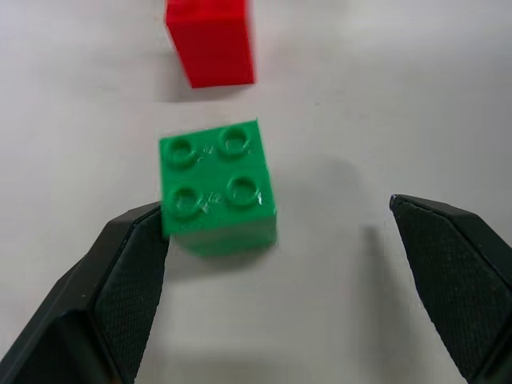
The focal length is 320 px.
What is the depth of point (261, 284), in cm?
10.7
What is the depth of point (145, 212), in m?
0.090
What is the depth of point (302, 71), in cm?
14.0
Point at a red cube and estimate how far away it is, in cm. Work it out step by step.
Location: (210, 41)
Edge pixels: (173, 44), (251, 39)
Size in the image = √((251 − 173)² + (44 − 39)²) = 78 px
Real size ≈ 3.0 cm
Distance = focal length × real size / size in the image = 320 × 3.0 / 78 = 12.3 cm
